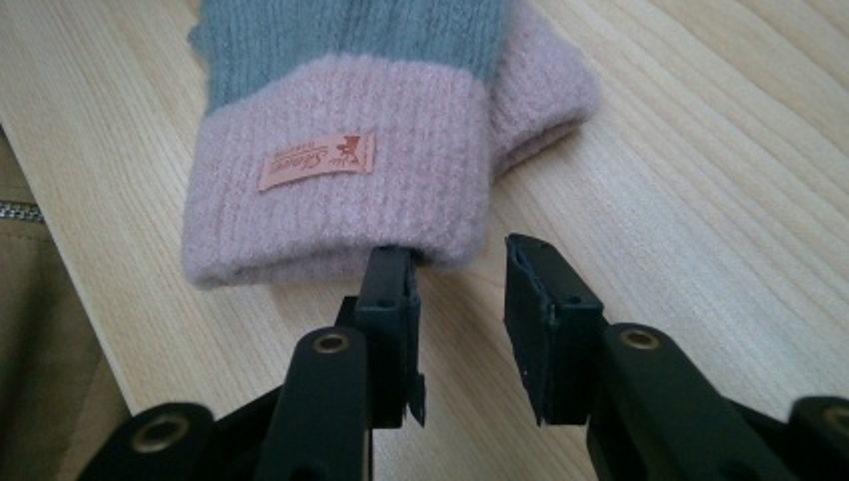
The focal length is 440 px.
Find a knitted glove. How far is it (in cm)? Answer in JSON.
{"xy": [367, 73], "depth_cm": 11.5}
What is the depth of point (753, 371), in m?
0.12
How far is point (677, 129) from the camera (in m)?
0.13
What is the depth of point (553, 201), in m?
0.13
